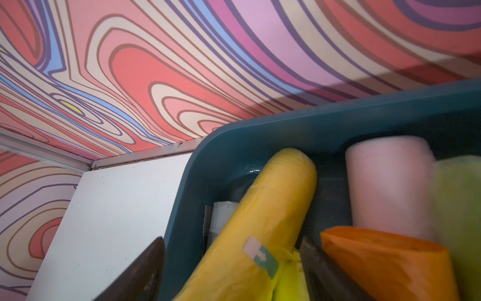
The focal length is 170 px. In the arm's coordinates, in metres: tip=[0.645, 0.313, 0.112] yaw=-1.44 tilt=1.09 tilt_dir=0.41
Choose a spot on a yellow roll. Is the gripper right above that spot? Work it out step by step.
Yellow roll: pixel (276, 198)
Going straight down, the gripper lands at: (247, 248)
Gap right in the image ≈ 0.019 m
Gap up in the image ≈ 0.033 m
Image right, in the arm's axes = (cos(yaw), sin(yaw)) = (cos(-1.44), sin(-1.44)) = (0.130, -0.991)
Image up, in the arm's axes = (-sin(yaw), cos(yaw)) = (0.991, 0.130)
Move = gap right × image right + gap up × image up = 0.019 × (0.130, -0.991) + 0.033 × (0.991, 0.130) = (0.035, -0.015) m
New position = tip + move = (0.645, 0.313) + (0.035, -0.015) = (0.680, 0.298) m
Distance to move = √(0.035² + (-0.015)²) = 0.038 m
Lined up (within 0.02 m)? 0.038 ≥ 0.02, so no
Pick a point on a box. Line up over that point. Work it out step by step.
Box: pixel (286, 130)
Going straight down, the gripper lands at: (247, 248)
Gap right in the image ≈ 0.037 m
Gap up in the image ≈ 0.083 m
Image right, in the arm's axes = (cos(yaw), sin(yaw)) = (cos(-1.44), sin(-1.44)) = (0.130, -0.991)
Image up, in the arm's axes = (-sin(yaw), cos(yaw)) = (0.991, 0.130)
Move = gap right × image right + gap up × image up = 0.037 × (0.130, -0.991) + 0.083 × (0.991, 0.130) = (0.087, -0.026) m
New position = tip + move = (0.645, 0.313) + (0.087, -0.026) = (0.732, 0.287) m
Distance to move = √(0.087² + (-0.026)²) = 0.091 m
Lined up before moving (within 0.02 m)? 0.091 ≥ 0.02, so no
